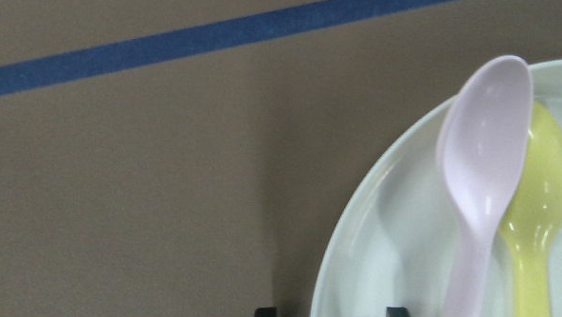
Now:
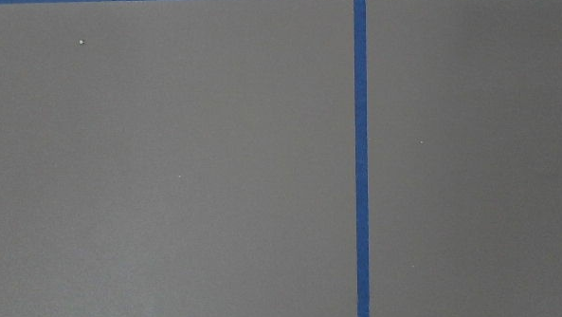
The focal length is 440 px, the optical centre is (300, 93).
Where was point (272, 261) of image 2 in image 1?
out of view
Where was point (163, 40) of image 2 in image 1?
out of view
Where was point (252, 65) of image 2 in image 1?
out of view
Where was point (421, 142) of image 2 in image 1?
out of view
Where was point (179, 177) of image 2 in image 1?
out of view
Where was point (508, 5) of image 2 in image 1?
[277, 63]
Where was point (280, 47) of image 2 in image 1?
out of view
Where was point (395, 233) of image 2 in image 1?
out of view
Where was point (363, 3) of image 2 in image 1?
out of view
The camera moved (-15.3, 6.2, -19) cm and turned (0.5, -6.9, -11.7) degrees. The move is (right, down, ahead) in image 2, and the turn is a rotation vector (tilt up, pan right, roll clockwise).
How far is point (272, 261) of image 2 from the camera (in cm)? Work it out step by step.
In image 1: out of view, so can't triangulate
Estimated depth ≈ 36.7 cm
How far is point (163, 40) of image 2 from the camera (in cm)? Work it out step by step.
In image 1: out of view, so can't triangulate
Estimated depth ≈ 36.4 cm
